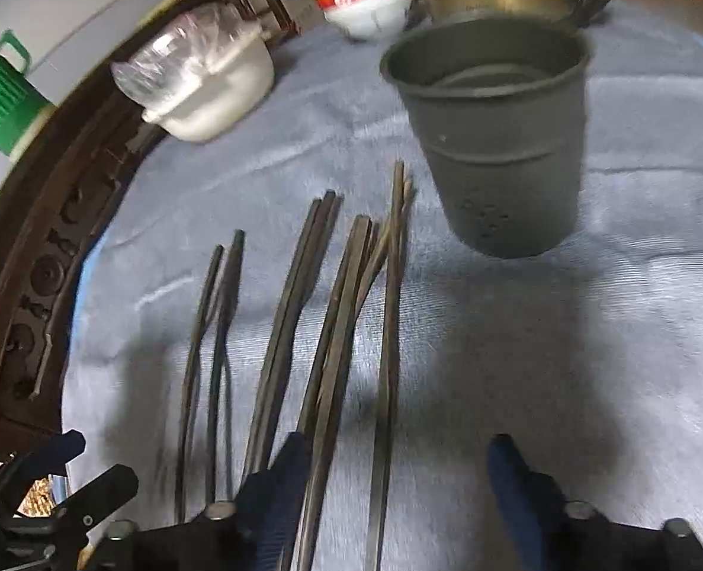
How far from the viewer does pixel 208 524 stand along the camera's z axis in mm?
65

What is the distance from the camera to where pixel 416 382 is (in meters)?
0.163

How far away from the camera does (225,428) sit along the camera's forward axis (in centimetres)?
19.9

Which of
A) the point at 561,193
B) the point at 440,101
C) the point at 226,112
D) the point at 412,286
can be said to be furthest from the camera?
the point at 226,112

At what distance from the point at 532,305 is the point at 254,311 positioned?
0.543ft

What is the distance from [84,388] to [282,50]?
563mm

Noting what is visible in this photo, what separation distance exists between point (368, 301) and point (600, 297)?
0.119m

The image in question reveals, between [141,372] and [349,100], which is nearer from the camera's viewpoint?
[141,372]

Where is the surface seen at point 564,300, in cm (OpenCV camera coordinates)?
(9.8, 0.4, 14.9)

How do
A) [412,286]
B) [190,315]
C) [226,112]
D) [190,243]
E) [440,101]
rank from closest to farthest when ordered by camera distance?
1. [440,101]
2. [412,286]
3. [190,315]
4. [190,243]
5. [226,112]

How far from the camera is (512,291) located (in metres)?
0.163

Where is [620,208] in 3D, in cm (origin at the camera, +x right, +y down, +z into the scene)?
(14.3, -4.9, 15.7)

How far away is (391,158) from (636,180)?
0.163 meters

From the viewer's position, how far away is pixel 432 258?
0.625 feet

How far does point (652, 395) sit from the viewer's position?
11.2 cm

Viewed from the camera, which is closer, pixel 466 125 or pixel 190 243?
pixel 466 125

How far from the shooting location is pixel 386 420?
6.30 inches

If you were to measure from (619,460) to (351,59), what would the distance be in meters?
0.450

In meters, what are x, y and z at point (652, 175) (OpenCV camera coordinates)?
(0.174, -0.076, 0.156)

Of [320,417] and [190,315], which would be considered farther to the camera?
[190,315]

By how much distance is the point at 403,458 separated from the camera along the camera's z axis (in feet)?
0.487

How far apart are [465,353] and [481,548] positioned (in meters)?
0.089

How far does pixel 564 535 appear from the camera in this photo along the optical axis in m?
0.056
